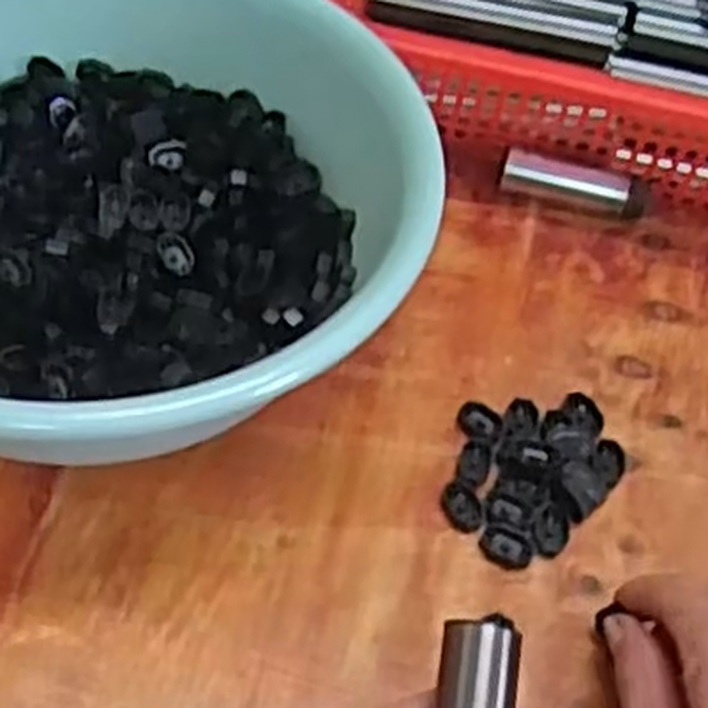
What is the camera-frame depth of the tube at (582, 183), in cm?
58.2
